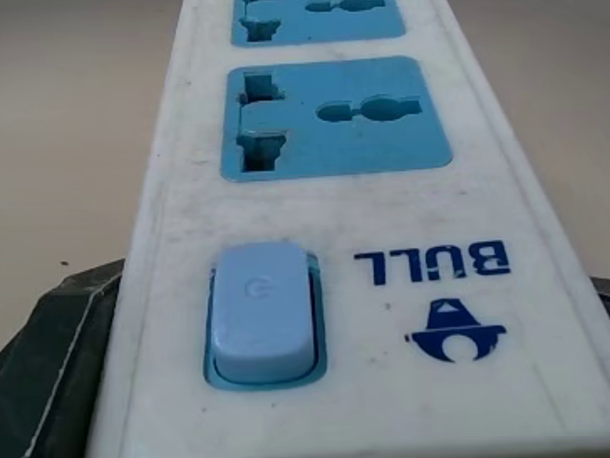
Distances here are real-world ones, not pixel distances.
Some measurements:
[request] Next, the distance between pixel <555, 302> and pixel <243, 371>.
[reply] roughly 0.03 m
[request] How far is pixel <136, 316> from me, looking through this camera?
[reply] roughly 0.07 m
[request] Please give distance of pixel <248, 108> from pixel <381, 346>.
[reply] roughly 0.05 m
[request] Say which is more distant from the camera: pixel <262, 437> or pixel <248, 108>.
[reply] pixel <248, 108>
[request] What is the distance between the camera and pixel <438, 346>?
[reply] roughly 0.07 m
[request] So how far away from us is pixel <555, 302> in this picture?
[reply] roughly 0.07 m
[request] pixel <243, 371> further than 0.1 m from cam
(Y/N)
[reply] N
